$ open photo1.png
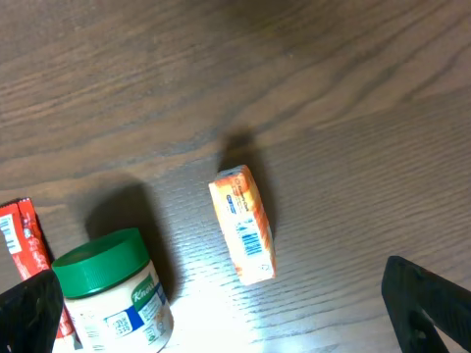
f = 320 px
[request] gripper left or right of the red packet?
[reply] right
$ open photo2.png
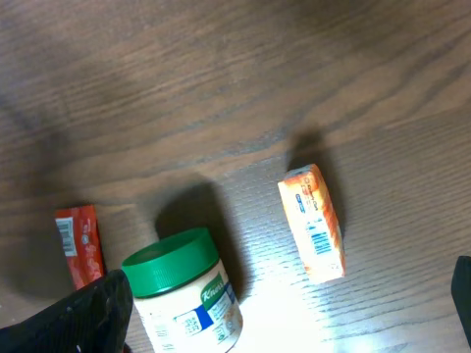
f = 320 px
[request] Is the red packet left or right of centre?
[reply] left
